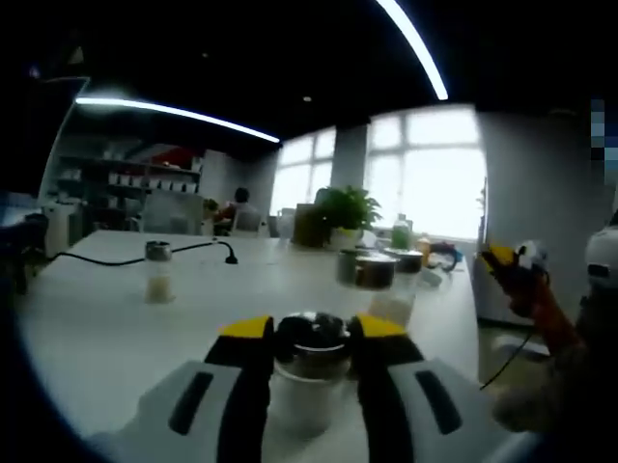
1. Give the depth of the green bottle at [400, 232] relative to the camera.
It's roughly 68.3 cm from the lens.
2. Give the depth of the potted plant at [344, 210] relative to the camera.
It's roughly 103.3 cm from the lens.
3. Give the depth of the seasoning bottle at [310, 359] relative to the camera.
It's roughly 8.4 cm from the lens.
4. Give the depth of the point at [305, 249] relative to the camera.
It's roughly 106.0 cm from the lens.
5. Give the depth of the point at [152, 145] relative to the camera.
It's roughly 339.7 cm from the lens.
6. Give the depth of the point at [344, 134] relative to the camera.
It's roughly 317.4 cm from the lens.
